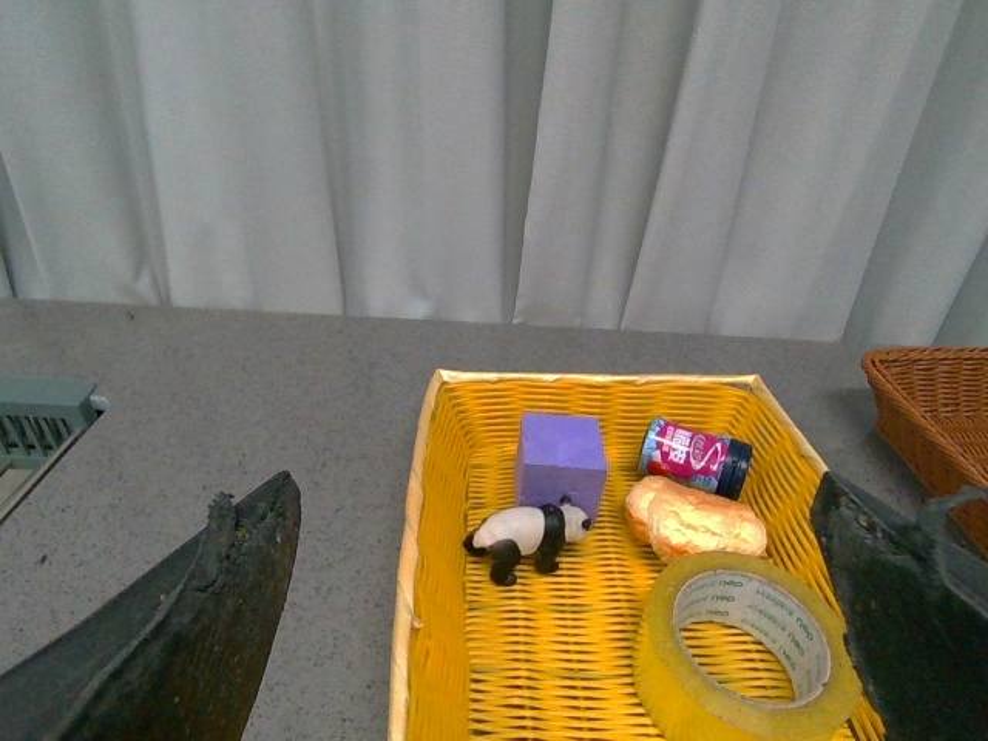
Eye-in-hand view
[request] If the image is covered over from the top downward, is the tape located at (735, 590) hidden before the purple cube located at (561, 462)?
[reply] No
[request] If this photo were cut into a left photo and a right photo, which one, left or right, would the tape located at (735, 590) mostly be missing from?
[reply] Left
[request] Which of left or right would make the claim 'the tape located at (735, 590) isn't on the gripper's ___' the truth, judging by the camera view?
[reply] Left
